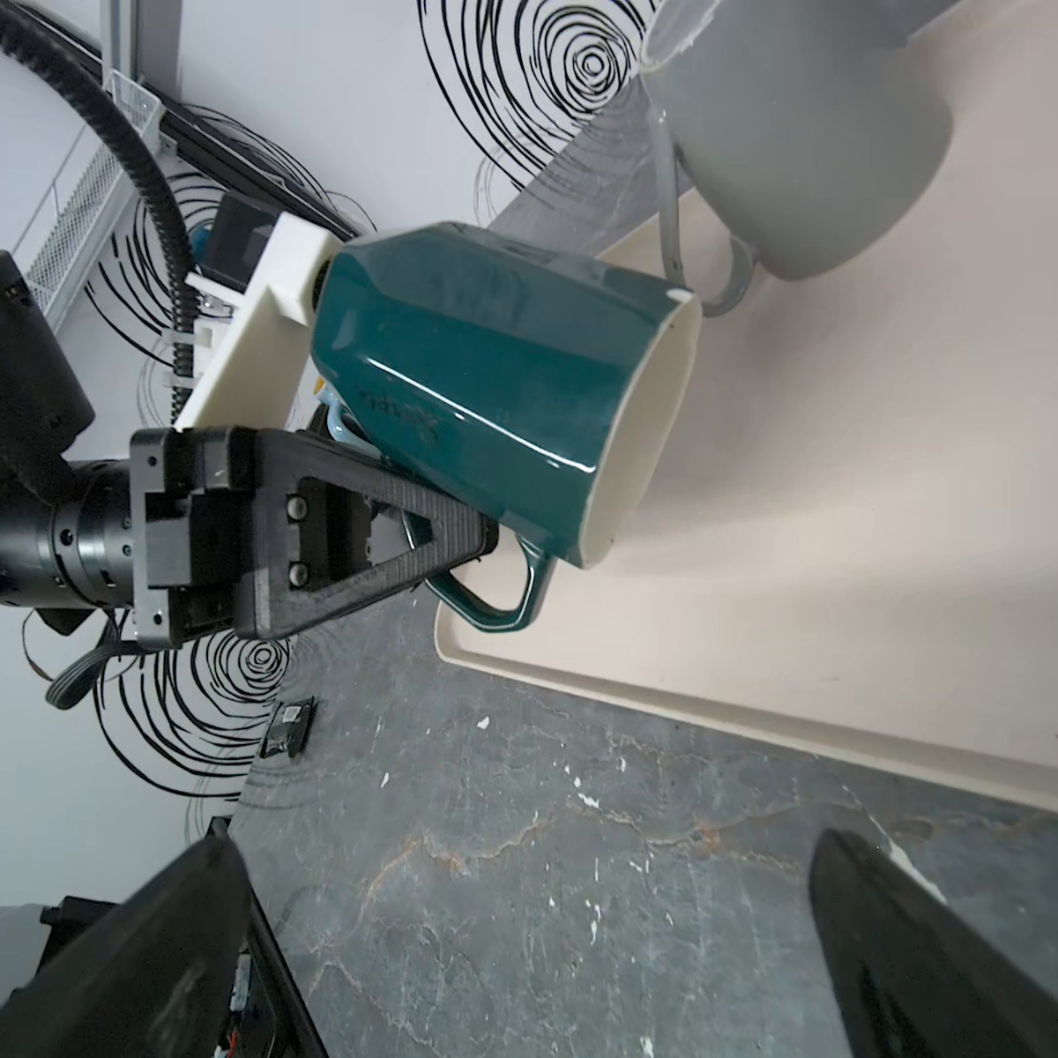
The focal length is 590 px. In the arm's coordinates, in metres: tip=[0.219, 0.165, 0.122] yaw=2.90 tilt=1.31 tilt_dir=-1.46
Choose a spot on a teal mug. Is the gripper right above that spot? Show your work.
Teal mug: at (506, 358)
Going straight down, the gripper lands at: (894, 928)
Offset right in the picture ≈ 0.003 m
Offset up in the picture ≈ 0.111 m
Picture right, in the arm's axes = (cos(yaw), sin(yaw)) = (cos(2.90), sin(2.90)) = (-0.971, 0.239)
Picture up, in the arm's axes = (-sin(yaw), cos(yaw)) = (-0.239, -0.971)
Move = offset right · picture right + offset up · picture up = 0.003 · (-0.971, 0.239) + 0.111 · (-0.239, -0.971) = (-0.029, -0.107) m
New position = tip + move = (0.219, 0.165) + (-0.029, -0.107) = (0.190, 0.058) m
Length of the move = √((-0.029)² + (-0.107)²) = 0.111 m
Lined up (within 0.02 m)? 0.111 ≥ 0.02, so no
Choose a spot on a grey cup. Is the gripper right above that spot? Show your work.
Grey cup: at (800, 119)
Going straight down, the gripper lands at: (894, 928)
Offset right in the picture ≈ 0.078 m (as if seen from straight overhead; perspective puts the point's pixel left of the landing spot)
Offset up in the picture ≈ 0.213 m
Picture right, in the arm's axes = (cos(yaw), sin(yaw)) = (cos(2.90), sin(2.90)) = (-0.971, 0.239)
Picture up, in the arm's axes = (-sin(yaw), cos(yaw)) = (-0.239, -0.971)
Move = offset right · picture right + offset up · picture up = 0.078 · (-0.971, 0.239) + 0.213 · (-0.239, -0.971) = (-0.127, -0.188) m
New position = tip + move = (0.219, 0.165) + (-0.127, -0.188) = (0.092, -0.023) m
Length of the move = √((-0.127)² + (-0.188)²) = 0.227 m
Lined up (within 0.02 m)? 0.227 ≥ 0.02, so no
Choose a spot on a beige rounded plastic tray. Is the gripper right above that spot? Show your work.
Beige rounded plastic tray: at (1006, 545)
Going straight down, the gripper lands at: (894, 928)
Offset right in the picture ≈ 0.060 m
Offset up in the picture ≈ 0.078 m
Picture right, in the arm's axes = (cos(yaw), sin(yaw)) = (cos(2.90), sin(2.90)) = (-0.971, 0.239)
Picture up, in the arm's axes = (-sin(yaw), cos(yaw)) = (-0.239, -0.971)
Move = offset right · picture right + offset up · picture up = 0.060 · (-0.971, 0.239) + 0.078 · (-0.239, -0.971) = (-0.077, -0.061) m
New position = tip + move = (0.219, 0.165) + (-0.077, -0.061) = (0.142, 0.104) m
Length of the move = √((-0.077)² + (-0.061)²) = 0.098 m
Lined up (within 0.02 m)? 0.098 ≥ 0.02, so no
